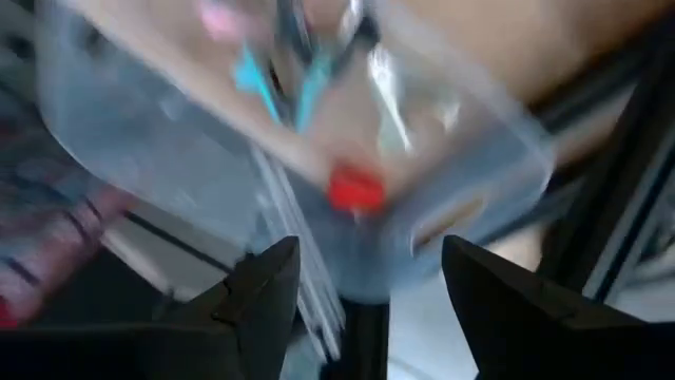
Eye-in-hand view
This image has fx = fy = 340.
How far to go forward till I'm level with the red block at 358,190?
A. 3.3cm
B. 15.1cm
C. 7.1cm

B

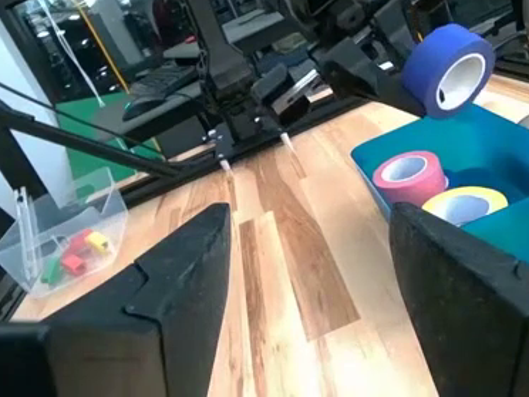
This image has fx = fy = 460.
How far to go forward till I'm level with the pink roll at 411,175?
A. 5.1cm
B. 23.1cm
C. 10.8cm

B

